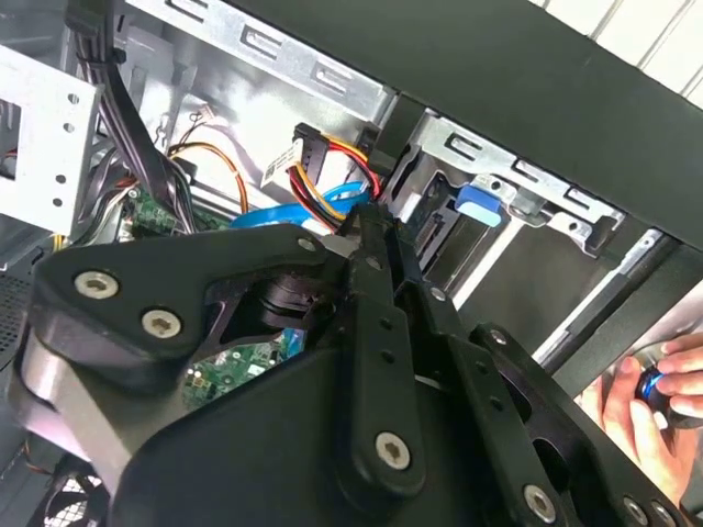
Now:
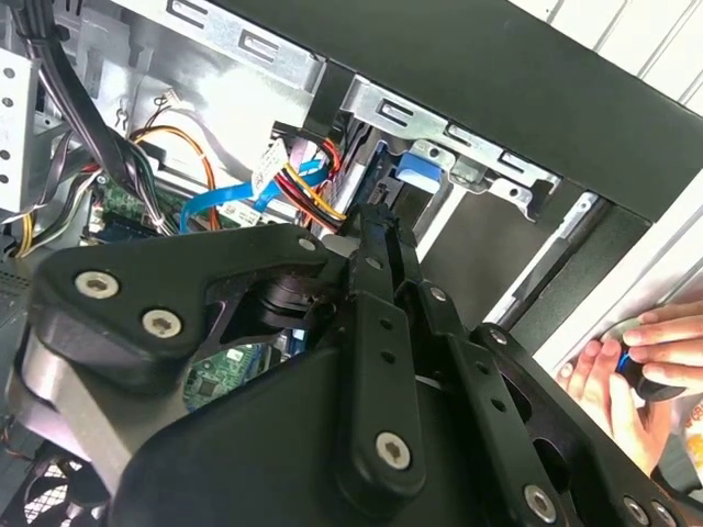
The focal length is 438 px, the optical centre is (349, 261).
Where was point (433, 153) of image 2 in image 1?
[494, 185]
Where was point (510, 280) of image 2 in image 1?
[564, 314]
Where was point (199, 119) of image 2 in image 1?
[232, 135]
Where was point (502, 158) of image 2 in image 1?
[568, 194]
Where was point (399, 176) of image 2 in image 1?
[458, 208]
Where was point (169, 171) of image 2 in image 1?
[200, 187]
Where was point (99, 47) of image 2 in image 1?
[143, 65]
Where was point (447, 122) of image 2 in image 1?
[516, 157]
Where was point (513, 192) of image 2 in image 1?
[572, 226]
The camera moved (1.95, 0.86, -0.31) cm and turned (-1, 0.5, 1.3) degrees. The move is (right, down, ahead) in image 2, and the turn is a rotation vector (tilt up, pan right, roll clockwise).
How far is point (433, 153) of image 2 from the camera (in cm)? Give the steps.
Same point in image 1: (494, 185)
Lens distortion: small
With the camera's turn undone = (494, 185) rotated by (1, -0.5, -1.3) degrees = (488, 174)
Shift in x = 488 − 433 = 55 px
Pixels from centre = 488 − 349 = 139 px
Depth = (focal length × move right − pixels from centre × move ahead) ÷ shift = (438 × 1.95 − 139 × (-0.31)) ÷ 55 = (854.1 − (-43.09)) ÷ 55 = 897.19 ÷ 55 = 16.3 cm
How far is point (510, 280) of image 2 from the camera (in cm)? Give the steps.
Same point in image 1: (564, 314)
Lens distortion: small
With the camera's turn undone = (564, 314) rotated by (1, -0.5, -1.3) degrees = (560, 301)
Shift in x = 560 − 510 = 50 px
Pixels from centre = 560 − 349 = 211 px
Depth = (focal length × move right − pixels from centre × move ahead) ÷ shift = (438 × 1.95 − 211 × (-0.31)) ÷ 50 = (854.1 − (-65.41)) ÷ 50 = 919.51 ÷ 50 = 18.4 cm
